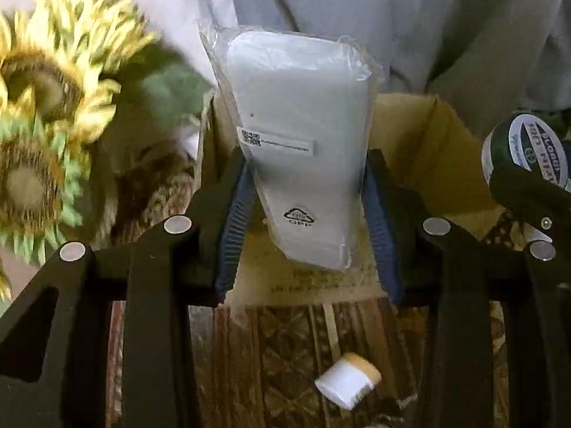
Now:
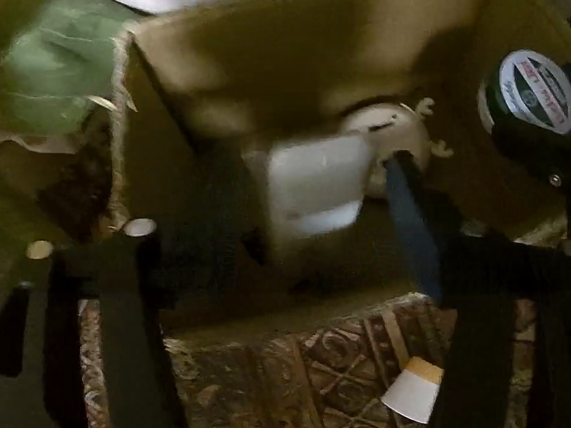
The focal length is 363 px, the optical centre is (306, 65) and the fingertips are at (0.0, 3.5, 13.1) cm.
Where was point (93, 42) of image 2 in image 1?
[191, 92]
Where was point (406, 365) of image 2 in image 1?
[341, 359]
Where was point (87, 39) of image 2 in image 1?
[188, 89]
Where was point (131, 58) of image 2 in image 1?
[209, 109]
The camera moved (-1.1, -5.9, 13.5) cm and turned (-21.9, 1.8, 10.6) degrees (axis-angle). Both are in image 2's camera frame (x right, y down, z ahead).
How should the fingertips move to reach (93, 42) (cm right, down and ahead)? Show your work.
Match in image 1: (191, 92)
Lens distortion: too large to triangulate
Estimated depth ≈ 14.9 cm
Right of the camera ≈ -10.0 cm
Down from the camera ≈ -1.1 cm
From the fingertips = (right, down, depth) - fingertips = (-10.0, -1.1, 14.9) - (0.0, 3.5, 13.1) = (-10.0, -4.6, 1.8) cm
Would closing now pinch that exact spot? no
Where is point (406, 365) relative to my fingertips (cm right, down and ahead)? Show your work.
Match in image 1: (341, 359)
Lens distortion: too large to triangulate
Estimated depth ≈ 16.6 cm
Right of the camera ≈ 6.4 cm
Down from the camera ≈ 19.3 cm
From the fingertips = (right, down, depth) - fingertips = (6.4, 19.3, 16.6) - (0.0, 3.5, 13.1) = (6.4, 15.8, 3.5) cm
Would closing now pinch that exact spot? no
